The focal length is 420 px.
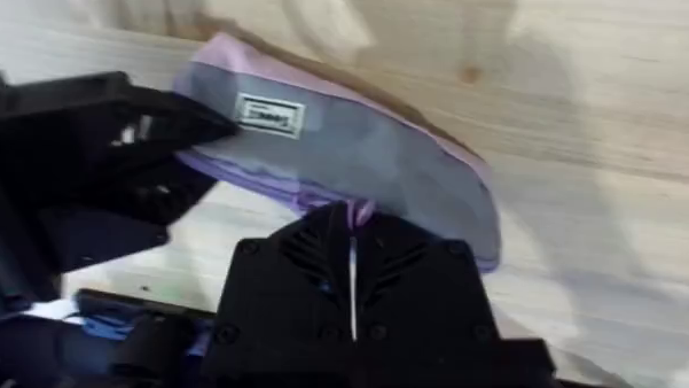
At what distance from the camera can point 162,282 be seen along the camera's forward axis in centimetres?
42.8

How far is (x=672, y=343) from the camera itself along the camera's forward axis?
0.375m

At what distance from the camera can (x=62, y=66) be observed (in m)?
0.303

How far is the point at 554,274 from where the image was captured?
1.139 feet

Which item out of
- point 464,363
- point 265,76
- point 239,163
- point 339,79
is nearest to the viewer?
point 464,363

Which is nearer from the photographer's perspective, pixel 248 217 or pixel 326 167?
pixel 326 167

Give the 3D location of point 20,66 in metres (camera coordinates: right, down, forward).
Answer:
(-0.238, -0.094, 0.309)

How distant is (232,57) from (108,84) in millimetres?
80

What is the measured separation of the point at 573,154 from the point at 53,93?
29.9 centimetres

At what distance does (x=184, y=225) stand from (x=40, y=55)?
0.165 meters

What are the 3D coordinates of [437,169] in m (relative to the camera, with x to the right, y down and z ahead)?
(0.053, -0.014, 0.241)

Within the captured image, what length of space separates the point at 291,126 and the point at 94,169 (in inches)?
3.91

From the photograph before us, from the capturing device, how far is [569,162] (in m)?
0.287

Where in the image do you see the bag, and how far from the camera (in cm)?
(345, 144), 23.6 cm

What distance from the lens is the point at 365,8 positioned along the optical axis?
9.82 inches

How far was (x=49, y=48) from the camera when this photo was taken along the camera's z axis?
0.974ft

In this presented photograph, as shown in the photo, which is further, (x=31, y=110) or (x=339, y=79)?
(x=339, y=79)

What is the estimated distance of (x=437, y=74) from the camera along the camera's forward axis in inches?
10.44
